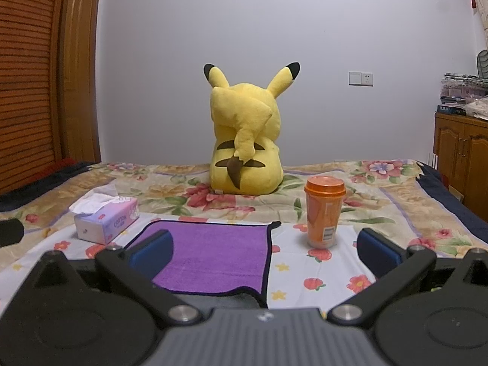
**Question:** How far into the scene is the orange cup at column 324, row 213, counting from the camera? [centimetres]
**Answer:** 51.3 cm

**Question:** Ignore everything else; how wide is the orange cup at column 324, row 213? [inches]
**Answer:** 2.7 in

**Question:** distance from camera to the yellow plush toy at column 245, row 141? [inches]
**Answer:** 32.1 in

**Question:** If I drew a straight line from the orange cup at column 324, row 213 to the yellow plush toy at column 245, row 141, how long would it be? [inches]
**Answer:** 15.1 in

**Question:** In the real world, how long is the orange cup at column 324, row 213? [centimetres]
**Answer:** 14.8 cm

